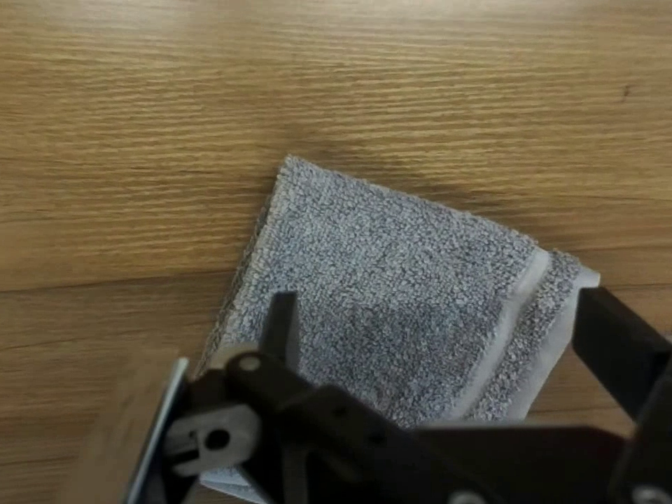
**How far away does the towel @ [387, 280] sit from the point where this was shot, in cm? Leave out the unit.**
26.2

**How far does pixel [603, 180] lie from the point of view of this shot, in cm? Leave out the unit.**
27.2

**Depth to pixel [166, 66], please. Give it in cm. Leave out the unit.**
24.6

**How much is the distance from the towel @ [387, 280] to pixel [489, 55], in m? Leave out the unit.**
0.123

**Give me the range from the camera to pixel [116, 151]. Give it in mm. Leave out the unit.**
254

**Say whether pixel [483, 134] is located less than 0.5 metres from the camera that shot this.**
Yes.

